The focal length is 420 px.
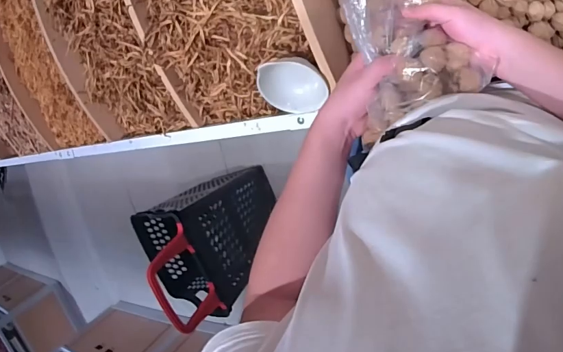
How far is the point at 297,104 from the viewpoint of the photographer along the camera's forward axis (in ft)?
2.107

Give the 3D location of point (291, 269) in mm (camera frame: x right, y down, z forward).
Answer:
(8, 104, 465)

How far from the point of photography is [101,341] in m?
2.324

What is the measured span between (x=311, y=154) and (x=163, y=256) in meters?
0.784

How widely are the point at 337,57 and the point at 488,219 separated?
0.385m

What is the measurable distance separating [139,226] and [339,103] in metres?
1.253

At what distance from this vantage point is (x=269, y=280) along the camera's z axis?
1.531 feet

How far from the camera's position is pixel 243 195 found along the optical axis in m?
1.624

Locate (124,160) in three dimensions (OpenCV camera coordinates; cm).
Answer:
(-90.2, -5.8, 228.0)

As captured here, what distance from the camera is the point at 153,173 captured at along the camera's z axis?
7.206 feet

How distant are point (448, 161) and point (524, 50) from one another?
0.636 feet

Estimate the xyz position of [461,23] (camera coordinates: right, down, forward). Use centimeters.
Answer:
(19.9, -17.3, 42.0)

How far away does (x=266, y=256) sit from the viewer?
484 millimetres

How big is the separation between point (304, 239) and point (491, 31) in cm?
31.9

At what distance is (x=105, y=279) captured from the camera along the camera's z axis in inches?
105.22

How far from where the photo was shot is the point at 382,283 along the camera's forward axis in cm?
28.6

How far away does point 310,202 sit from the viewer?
1.592 ft
